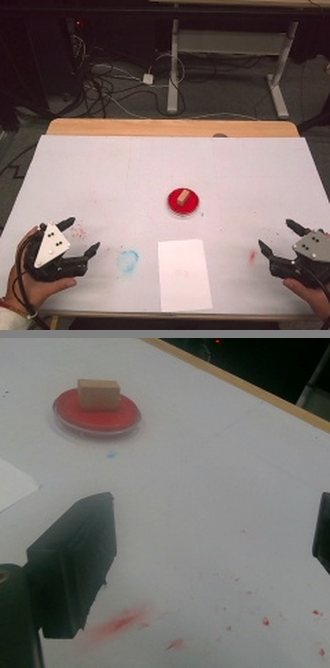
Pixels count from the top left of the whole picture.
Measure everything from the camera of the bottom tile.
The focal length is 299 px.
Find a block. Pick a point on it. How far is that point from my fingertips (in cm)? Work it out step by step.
Where the fingertips would meet: pixel (215, 525), depth: about 11.2 cm
Block: pixel (100, 395), depth: about 26.6 cm
Ahead = object depth - fingertip depth = 26.6 - 11.2 = 15.4 cm
Right of the fingertips: about -9.0 cm
Down from the fingertips: about -10.6 cm
Total distance = sqrt(ahead^2 + right^2 + down^2) = sqrt(15.4^2 + (-9.0)^2 + (-10.6)^2) = 20.7 cm
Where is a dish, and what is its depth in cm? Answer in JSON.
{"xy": [96, 415], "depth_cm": 27.2}
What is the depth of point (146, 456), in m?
0.270
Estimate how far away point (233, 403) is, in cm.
40.1
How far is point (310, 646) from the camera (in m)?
0.180
